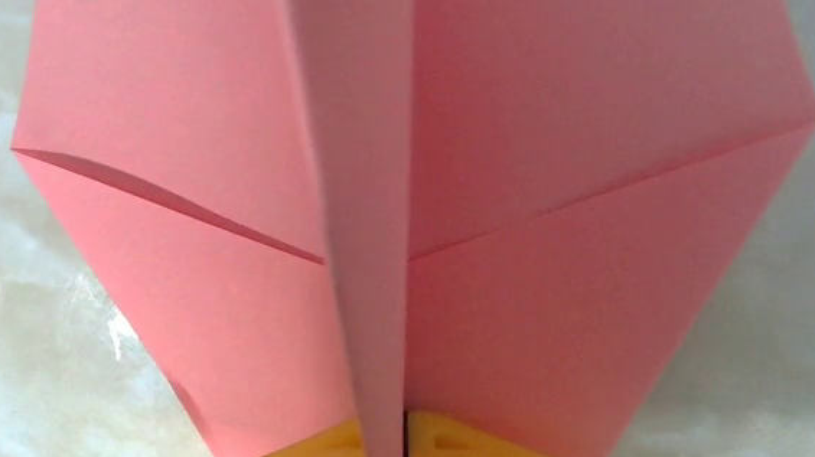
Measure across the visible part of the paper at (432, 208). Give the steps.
Physical size ≈ 10.3 cm
Edges: (54, 208), (762, 208)
Apparent size = 762 − 54 = 708 px
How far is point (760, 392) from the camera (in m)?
0.085
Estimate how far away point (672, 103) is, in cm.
7.2
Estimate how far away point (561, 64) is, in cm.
7.1
